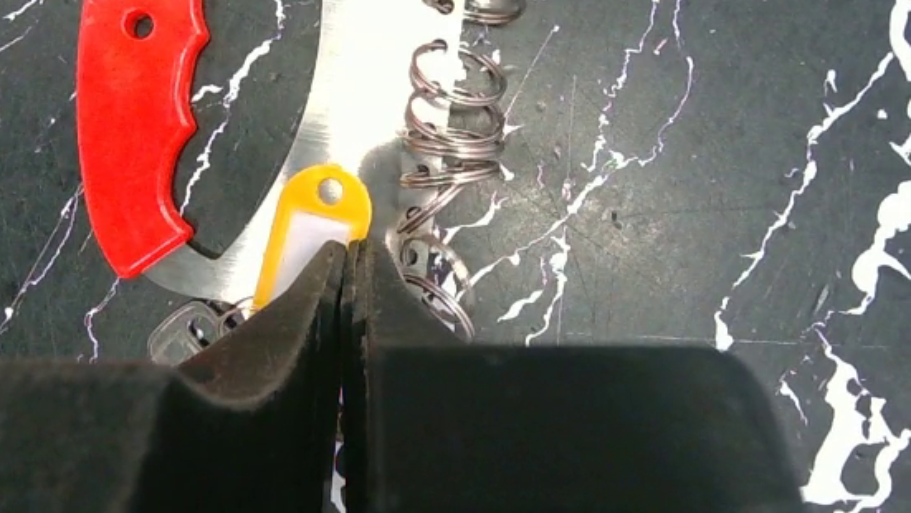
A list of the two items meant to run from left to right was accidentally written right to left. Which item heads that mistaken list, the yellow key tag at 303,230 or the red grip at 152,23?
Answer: the yellow key tag
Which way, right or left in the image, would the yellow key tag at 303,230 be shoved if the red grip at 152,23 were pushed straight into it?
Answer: right
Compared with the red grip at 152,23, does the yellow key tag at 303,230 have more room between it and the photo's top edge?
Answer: yes
